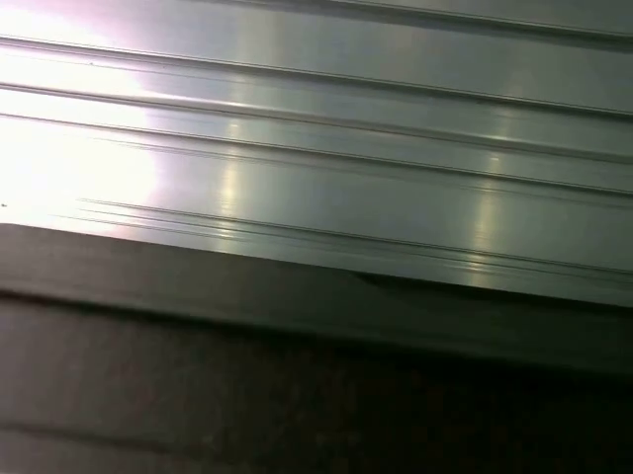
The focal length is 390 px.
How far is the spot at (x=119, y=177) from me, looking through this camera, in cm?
21.9 cm
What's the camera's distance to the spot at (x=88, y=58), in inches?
8.2 in
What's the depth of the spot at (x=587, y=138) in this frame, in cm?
20.1 cm
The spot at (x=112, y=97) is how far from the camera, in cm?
21.0 cm
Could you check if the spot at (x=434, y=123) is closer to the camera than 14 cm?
No
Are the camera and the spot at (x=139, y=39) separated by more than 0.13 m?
Yes
